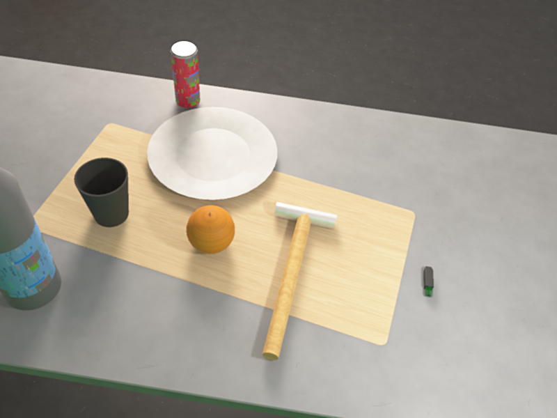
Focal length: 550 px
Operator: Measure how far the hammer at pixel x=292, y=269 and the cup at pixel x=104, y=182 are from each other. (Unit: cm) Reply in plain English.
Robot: Measured in 3D, the distance from the hammer at pixel x=292, y=269 to the cup at pixel x=104, y=182 is 36.5 cm.
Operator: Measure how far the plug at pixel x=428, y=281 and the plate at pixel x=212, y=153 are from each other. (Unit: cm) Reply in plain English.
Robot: Measured in 3D, the distance from the plug at pixel x=428, y=281 to the plate at pixel x=212, y=153 is 47.8 cm.
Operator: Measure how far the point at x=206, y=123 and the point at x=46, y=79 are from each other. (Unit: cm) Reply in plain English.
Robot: Measured in 3D, the distance from the point at x=206, y=123 to the point at x=46, y=79 is 38.0 cm.
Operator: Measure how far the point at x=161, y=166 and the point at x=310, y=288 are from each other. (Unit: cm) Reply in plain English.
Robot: Measured in 3D, the distance from the point at x=161, y=166 to the point at x=310, y=288 is 37.3 cm.
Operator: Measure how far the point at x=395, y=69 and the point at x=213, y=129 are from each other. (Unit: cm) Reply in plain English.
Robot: Measured in 3D, the distance from the point at x=395, y=69 to the point at x=213, y=129 is 171.3 cm.
